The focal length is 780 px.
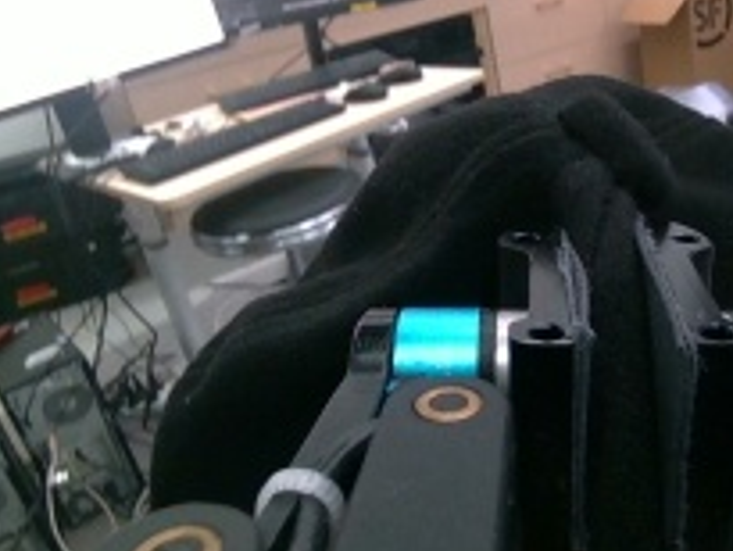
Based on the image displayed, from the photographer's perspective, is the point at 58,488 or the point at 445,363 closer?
the point at 445,363

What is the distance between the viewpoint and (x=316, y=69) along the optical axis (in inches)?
78.50

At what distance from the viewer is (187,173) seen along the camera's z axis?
1489mm

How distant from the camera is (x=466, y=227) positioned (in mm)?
125

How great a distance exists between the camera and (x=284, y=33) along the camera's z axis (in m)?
2.294

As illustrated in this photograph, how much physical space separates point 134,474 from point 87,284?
44.71 inches

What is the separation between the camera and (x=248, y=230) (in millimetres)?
1372

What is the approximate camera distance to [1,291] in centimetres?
262.1

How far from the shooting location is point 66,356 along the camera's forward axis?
1634mm

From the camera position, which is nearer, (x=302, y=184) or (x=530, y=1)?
(x=302, y=184)

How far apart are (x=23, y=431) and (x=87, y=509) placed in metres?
0.201

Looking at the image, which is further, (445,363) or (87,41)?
(87,41)

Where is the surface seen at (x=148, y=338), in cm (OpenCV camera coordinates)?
(-59.7, 17.3, 236.1)

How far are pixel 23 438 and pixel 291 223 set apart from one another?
2.117ft

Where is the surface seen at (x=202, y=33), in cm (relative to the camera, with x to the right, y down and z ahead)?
(-33.4, -50.6, 169.9)

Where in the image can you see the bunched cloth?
(606, 177)

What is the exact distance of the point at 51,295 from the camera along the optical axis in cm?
266.6

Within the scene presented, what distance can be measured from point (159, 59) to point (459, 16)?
1516 mm
